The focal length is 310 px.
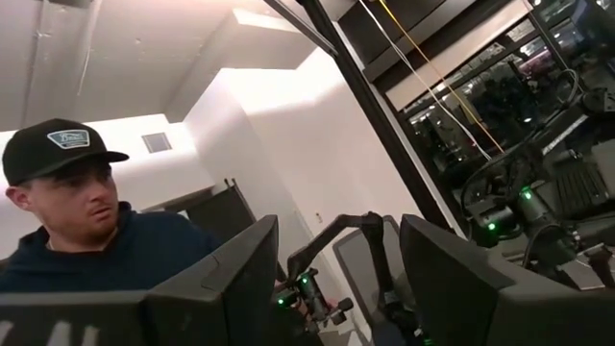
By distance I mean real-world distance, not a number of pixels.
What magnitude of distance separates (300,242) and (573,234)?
114.70 inches

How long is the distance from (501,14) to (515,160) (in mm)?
3296

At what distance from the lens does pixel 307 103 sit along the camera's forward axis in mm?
3660

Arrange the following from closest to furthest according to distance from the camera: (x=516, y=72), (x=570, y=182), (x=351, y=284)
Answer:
(x=570, y=182)
(x=351, y=284)
(x=516, y=72)

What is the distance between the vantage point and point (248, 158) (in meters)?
3.376

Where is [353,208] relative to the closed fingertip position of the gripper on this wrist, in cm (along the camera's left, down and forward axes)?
(-42.1, 36.0, 337.0)

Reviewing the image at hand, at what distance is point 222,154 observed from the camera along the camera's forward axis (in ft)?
11.624

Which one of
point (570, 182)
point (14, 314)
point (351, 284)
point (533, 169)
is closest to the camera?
point (14, 314)

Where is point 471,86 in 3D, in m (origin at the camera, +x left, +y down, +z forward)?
(-1.673, -0.926, 3.317)

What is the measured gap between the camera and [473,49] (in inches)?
126.04

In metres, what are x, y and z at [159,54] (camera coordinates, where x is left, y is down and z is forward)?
(1.352, -1.041, 2.706)

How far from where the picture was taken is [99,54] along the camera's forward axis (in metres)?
2.361

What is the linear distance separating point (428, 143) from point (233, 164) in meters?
2.191

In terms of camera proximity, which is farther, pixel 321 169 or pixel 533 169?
pixel 321 169

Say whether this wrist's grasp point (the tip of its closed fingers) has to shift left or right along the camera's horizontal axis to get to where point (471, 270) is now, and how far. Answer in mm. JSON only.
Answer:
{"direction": "right", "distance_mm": 23}

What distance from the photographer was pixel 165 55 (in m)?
2.762

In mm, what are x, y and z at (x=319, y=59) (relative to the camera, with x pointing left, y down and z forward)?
(-60, -1302, 3548)

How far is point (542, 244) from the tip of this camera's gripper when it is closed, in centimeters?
52.4

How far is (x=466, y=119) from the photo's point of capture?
337.1cm

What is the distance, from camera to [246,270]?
7.0 centimetres

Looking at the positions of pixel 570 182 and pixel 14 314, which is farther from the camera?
pixel 570 182

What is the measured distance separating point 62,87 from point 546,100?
4.347 m

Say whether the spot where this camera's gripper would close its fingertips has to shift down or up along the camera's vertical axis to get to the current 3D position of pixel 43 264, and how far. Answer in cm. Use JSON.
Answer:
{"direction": "down", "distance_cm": 14.7}

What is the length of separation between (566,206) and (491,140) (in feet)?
8.338

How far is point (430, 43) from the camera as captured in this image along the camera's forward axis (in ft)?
10.989

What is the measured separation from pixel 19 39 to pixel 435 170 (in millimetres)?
3675
